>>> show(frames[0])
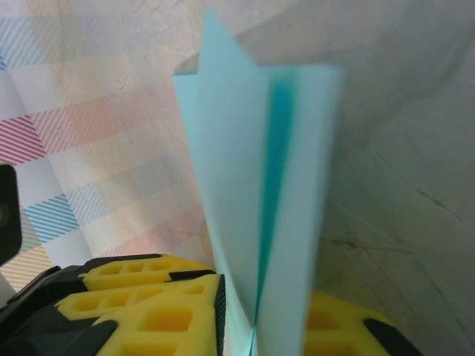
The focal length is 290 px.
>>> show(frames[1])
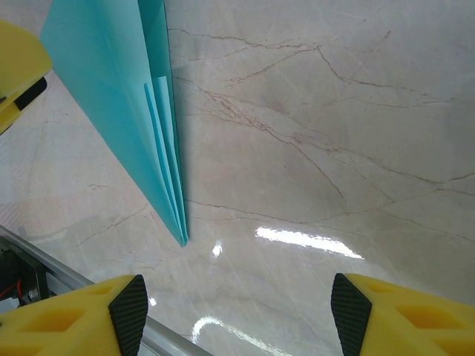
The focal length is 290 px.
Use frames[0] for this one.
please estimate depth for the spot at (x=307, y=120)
Roughly 65 mm.

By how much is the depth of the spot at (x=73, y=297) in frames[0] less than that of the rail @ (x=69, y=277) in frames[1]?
195 mm.

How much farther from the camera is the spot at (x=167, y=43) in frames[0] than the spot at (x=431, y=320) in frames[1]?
30 mm.

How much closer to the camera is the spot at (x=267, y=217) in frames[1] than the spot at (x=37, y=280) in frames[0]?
24 mm.

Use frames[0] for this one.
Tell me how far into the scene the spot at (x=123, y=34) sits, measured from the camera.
Roughly 122 mm.

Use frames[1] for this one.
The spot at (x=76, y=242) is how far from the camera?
Roughly 282 mm.

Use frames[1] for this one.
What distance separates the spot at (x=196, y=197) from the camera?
Roughly 162 mm.

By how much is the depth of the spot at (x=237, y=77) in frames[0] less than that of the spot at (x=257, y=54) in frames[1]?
47 mm.

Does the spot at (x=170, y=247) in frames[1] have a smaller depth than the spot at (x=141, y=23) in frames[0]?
Nope.

